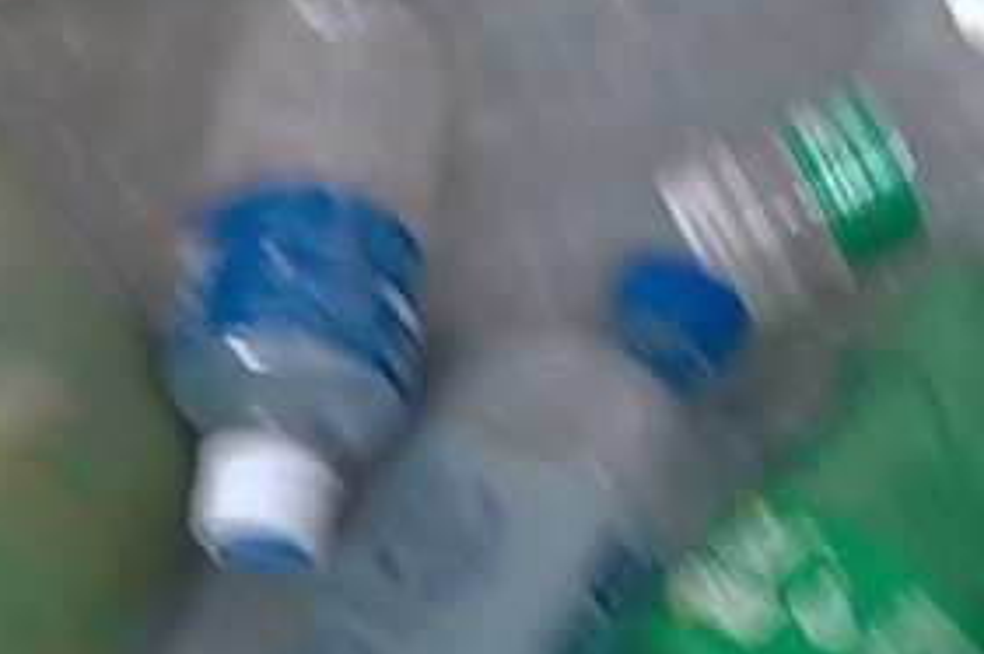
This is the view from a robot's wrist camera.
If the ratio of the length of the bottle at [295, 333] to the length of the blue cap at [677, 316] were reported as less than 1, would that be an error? yes
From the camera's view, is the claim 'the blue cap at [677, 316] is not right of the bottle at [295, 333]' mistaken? yes
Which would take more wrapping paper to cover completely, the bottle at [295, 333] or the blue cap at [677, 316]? the bottle
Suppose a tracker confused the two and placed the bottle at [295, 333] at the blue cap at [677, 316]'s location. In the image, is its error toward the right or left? right
